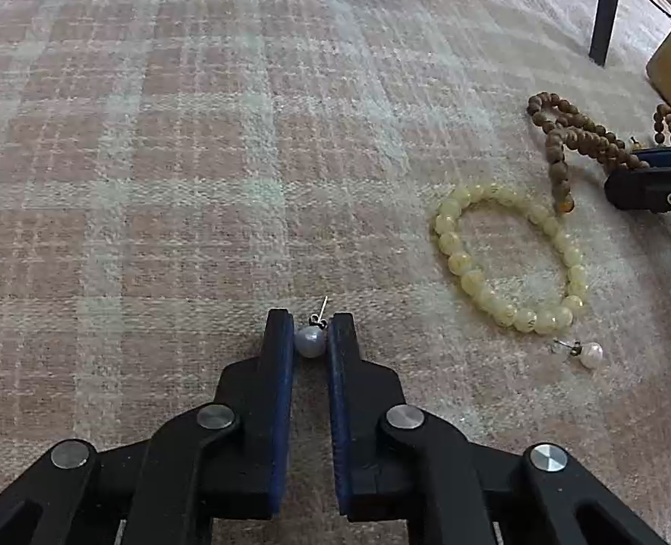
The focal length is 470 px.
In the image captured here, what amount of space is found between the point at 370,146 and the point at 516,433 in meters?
0.11

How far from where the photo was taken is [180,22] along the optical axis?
0.18 meters

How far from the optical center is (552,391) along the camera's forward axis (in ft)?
0.44

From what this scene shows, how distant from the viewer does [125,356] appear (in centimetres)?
11.1

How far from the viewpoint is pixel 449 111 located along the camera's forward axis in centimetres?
18.7

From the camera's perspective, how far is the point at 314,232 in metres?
0.14

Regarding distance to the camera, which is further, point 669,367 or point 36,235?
point 669,367

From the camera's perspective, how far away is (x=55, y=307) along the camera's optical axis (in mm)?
110

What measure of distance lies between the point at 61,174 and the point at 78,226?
0.87 inches

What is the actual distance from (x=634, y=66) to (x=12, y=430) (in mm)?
414

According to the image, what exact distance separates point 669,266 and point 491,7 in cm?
19.5

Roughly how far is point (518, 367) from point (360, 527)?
6.8cm

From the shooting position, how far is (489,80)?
20.7 cm

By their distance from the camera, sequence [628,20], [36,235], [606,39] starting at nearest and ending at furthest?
[36,235] → [606,39] → [628,20]

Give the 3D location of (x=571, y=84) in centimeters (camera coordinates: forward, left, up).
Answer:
(23.1, -14.0, 10.4)

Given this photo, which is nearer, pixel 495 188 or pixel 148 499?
pixel 148 499

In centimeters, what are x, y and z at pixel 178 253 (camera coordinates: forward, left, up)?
(12.8, 4.4, 0.5)

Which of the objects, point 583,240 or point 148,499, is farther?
point 583,240

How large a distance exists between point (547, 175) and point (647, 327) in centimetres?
7.8

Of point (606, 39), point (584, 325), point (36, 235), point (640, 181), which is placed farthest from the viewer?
point (606, 39)

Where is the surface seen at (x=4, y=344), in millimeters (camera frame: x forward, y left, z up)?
(101, 87, -23)

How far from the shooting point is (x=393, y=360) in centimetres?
12.9

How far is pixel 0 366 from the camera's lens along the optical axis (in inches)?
3.87
